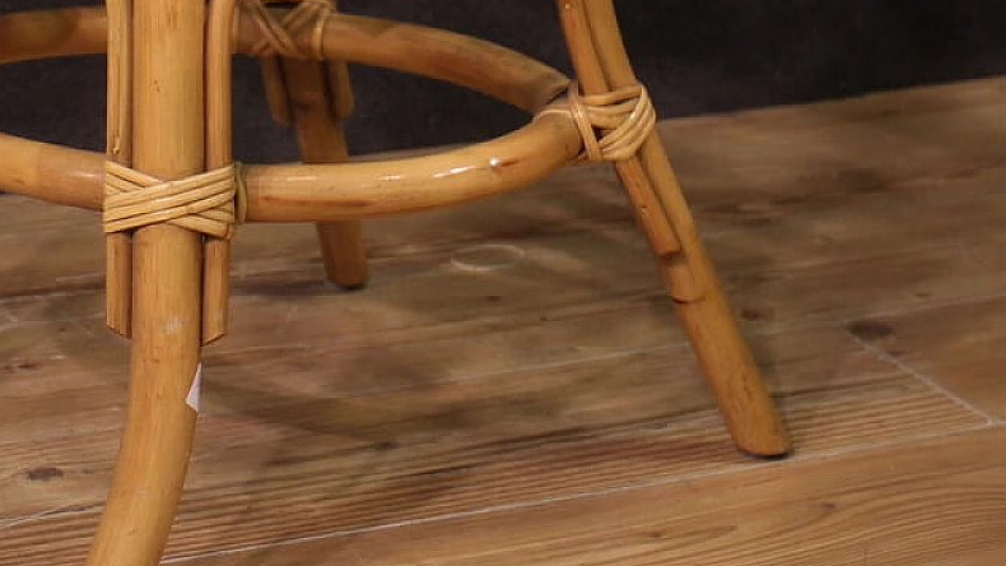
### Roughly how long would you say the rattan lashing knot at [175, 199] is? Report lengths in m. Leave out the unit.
0.07

